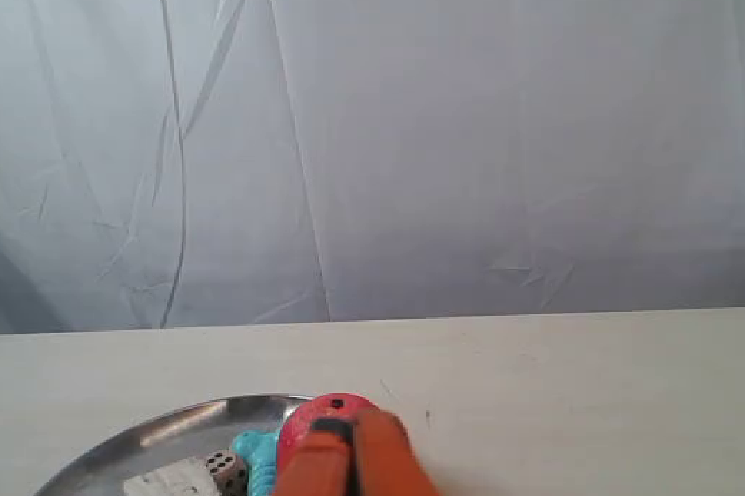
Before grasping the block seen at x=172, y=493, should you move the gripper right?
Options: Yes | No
No
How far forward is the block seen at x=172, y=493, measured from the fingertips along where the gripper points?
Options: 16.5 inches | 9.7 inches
9.7 inches
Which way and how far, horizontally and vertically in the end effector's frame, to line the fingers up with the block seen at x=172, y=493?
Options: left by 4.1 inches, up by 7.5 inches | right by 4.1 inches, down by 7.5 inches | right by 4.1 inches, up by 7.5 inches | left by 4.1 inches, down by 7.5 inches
left by 4.1 inches, down by 7.5 inches
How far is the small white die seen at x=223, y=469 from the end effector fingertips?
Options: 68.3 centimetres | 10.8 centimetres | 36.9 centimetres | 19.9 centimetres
36.9 centimetres
